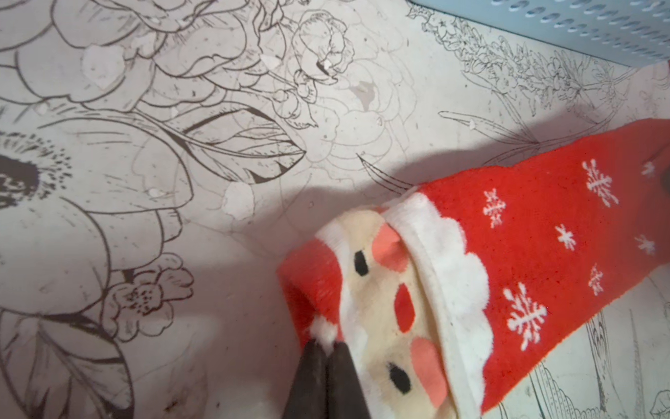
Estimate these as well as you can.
The distance from the camera to the spot at pixel (122,281) is 10 cm.
From the viewpoint of this photo, the spot at pixel (483,211) is 15 cm away.
Measured from the camera, the farther of the spot at pixel (245,44) and the spot at pixel (403,161) is the spot at pixel (403,161).
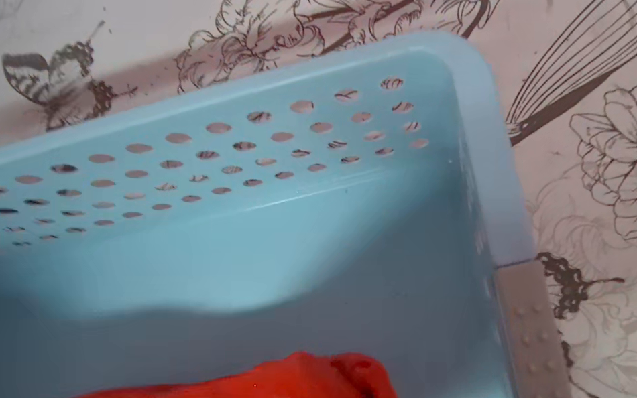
The distance from the camera to the spot at pixel (332,121) is 16 cm.
From the viewpoint of this photo, the spot at pixel (59,30) is 31 cm away.
Measured from the camera, the farther of the spot at pixel (438,54) and the spot at pixel (11,49) is the spot at pixel (11,49).
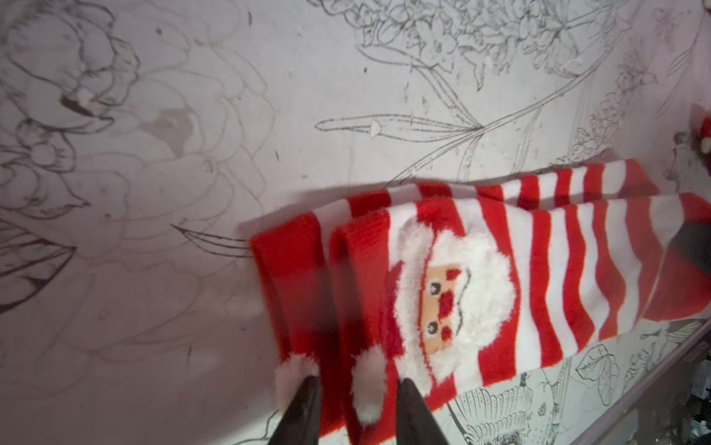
The distance from the camera to the spot at pixel (513,147) is 15 cm.
From the viewpoint of this photo, the spot at pixel (139,107) is 9 cm away.
Measured from the camera, the farther of the spot at pixel (584,275) and the spot at pixel (220,200) is the spot at pixel (584,275).
